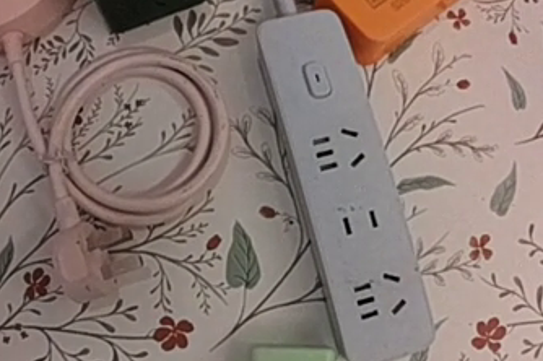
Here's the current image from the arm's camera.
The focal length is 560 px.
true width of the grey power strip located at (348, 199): 0.05 metres
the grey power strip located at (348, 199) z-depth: 0.25 metres
